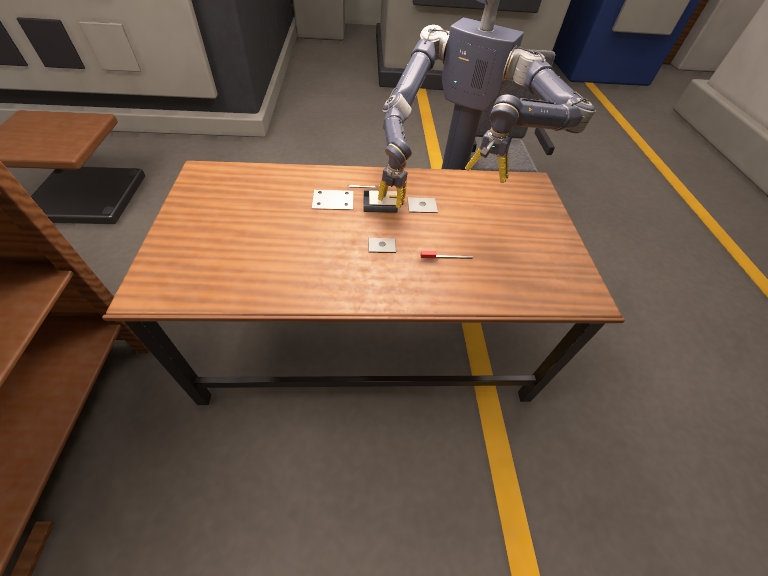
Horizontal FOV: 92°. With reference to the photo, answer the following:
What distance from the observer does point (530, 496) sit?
5.659ft

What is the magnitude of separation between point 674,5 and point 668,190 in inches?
93.67

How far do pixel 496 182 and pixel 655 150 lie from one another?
10.231ft

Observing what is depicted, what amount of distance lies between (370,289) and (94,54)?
10.682 ft

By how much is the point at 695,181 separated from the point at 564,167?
123.4 cm

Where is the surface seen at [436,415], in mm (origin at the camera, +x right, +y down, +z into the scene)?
(275, 667, 1937)

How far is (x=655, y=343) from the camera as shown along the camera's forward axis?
230.6 cm

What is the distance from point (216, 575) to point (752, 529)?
2.366 meters

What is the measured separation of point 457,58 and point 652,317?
2031 mm

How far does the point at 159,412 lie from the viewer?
186.0cm

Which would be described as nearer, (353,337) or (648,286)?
(353,337)

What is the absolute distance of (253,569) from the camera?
1497 millimetres

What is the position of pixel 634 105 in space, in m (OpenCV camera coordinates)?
(3.004, -2.189, 4.441)

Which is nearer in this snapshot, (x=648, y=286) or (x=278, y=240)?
(x=278, y=240)

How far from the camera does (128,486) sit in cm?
165.1

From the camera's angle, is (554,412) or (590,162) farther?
(590,162)

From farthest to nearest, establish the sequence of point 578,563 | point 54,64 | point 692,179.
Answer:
point 692,179, point 54,64, point 578,563

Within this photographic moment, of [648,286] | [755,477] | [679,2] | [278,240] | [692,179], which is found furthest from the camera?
[679,2]

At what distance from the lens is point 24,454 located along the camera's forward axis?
1.437 metres

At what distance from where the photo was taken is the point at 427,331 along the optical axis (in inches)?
88.92

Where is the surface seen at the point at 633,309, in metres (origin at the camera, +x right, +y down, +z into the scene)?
(1.661, 0.143, 2.466)

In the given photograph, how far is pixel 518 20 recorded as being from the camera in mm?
3935

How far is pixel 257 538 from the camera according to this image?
156.1 centimetres
